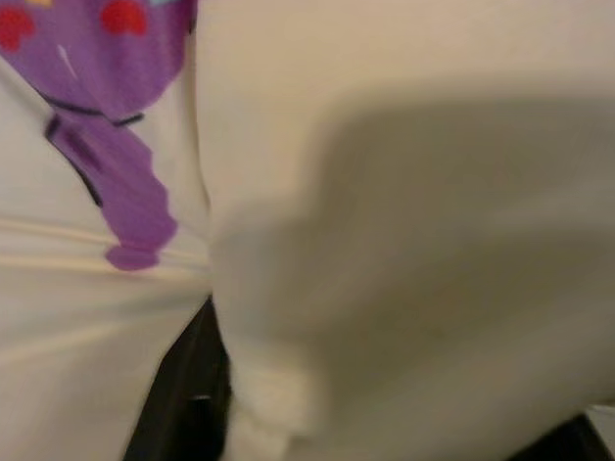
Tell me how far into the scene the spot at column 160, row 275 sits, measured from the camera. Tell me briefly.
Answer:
103 millimeters or so.
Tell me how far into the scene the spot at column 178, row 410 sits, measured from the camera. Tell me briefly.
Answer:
70 millimeters or so.
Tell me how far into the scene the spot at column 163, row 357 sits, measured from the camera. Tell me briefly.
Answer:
78 millimeters or so.
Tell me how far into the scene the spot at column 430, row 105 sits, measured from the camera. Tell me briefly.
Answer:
94 millimeters or so.
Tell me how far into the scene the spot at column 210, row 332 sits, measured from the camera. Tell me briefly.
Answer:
71 millimeters or so.
